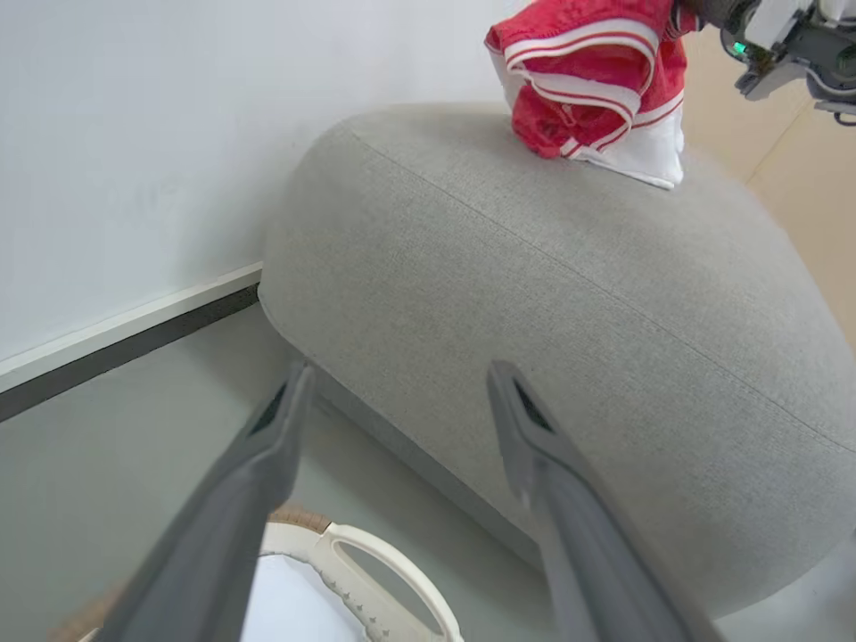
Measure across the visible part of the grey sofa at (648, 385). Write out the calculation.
True span: about 52.8 cm
Edges: (331, 128), (840, 541)
Span in the image = sqrt((840 - 331)^2 + (541 - 128)^2) = 655 px
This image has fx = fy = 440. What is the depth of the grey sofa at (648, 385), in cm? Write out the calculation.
Depth = focal length * true span / span in the image = 440 * 52.8 / 655 = 35.5 cm
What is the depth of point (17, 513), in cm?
36.8
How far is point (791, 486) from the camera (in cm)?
29.1
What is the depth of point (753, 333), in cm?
31.6
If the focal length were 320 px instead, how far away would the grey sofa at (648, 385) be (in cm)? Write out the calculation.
Depth = focal length * true span / span in the image = 320 * 52.8 / 655 = 25.8 cm
